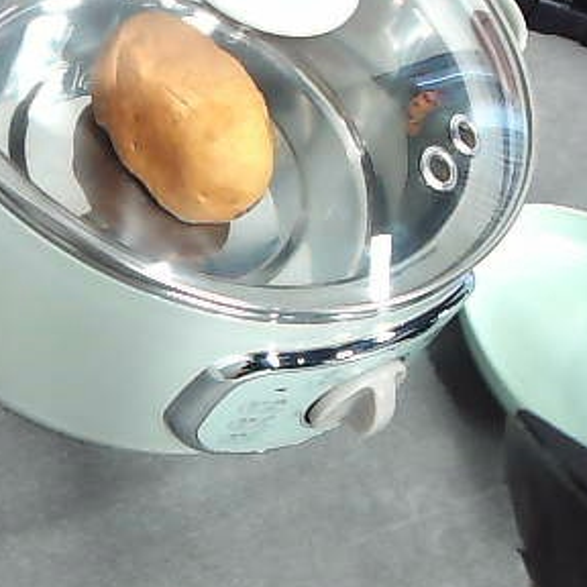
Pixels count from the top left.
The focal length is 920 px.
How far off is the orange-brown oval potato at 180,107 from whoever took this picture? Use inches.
14.0 in
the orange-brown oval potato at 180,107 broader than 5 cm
yes
